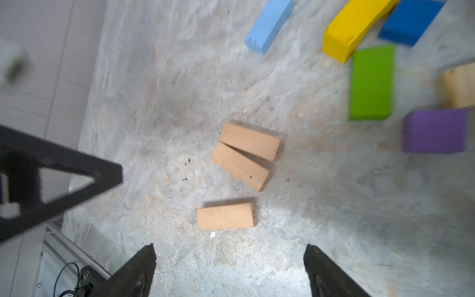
**Right or left: which way would the dark-blue cube at (411,17) need to move to be horizontally centred in the frame?**
left

**what side of the green bar is the gripper on, horizontally speaking, in this image?**
left

**Considering only vertical motion in the image, which direction moves the gripper away from the dark-blue cube at (411,17)?**
down

